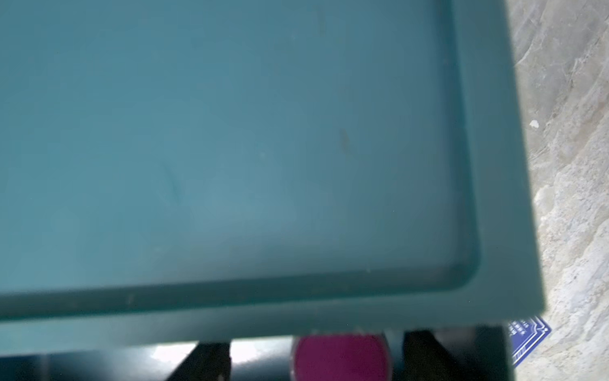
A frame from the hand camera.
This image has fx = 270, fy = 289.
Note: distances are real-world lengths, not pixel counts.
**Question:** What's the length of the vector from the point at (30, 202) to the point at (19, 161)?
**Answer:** 0.009 m

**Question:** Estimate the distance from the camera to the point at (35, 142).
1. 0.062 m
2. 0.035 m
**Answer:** 1

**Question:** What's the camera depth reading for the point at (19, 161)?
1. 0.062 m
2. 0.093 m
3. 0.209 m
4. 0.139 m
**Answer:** 1

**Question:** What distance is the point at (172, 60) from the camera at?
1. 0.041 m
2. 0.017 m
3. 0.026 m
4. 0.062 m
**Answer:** 4

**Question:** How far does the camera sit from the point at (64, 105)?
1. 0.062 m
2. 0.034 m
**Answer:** 1

